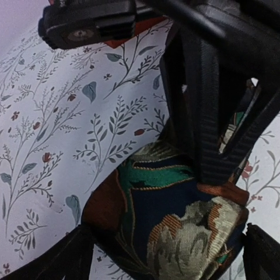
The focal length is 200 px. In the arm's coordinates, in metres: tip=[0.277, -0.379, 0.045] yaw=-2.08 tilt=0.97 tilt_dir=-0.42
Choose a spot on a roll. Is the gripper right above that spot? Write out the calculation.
Roll: pixel (174, 221)
Spot straight below the gripper: (167, 237)
Offset right in the image: about 0.006 m
Offset up in the image: about 0.007 m
Image right, in the arm's axes = (cos(yaw), sin(yaw)) = (cos(-2.08), sin(-2.08)) = (-0.487, -0.873)
Image up, in the arm's axes = (-sin(yaw), cos(yaw)) = (0.873, -0.487)
Move = offset right * image right + offset up * image up = 0.006 * (-0.487, -0.873) + 0.007 * (0.873, -0.487) = (0.003, -0.009) m
Target = tip + move = (0.277, -0.379) + (0.003, -0.009) = (0.280, -0.388) m
Distance to move = sqrt(0.003^2 + (-0.009)^2) = 0.009 m
Lined up (within 0.02 m)? 0.009 < 0.02, so yes
